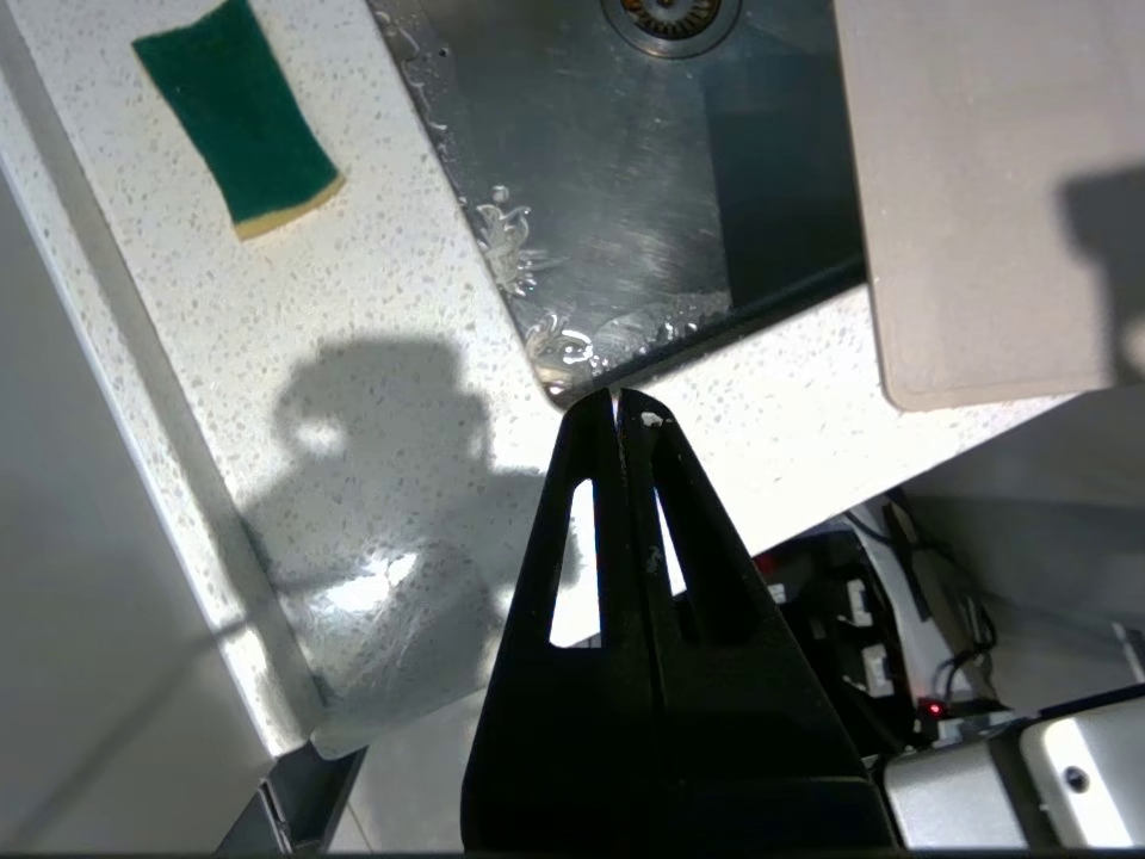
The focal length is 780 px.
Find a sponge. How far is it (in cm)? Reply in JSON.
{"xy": [237, 113], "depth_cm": 34.9}
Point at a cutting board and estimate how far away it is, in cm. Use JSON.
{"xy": [1054, 179], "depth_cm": 40.3}
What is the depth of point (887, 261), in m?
0.393
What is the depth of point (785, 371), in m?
0.390
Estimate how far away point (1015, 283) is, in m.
0.398
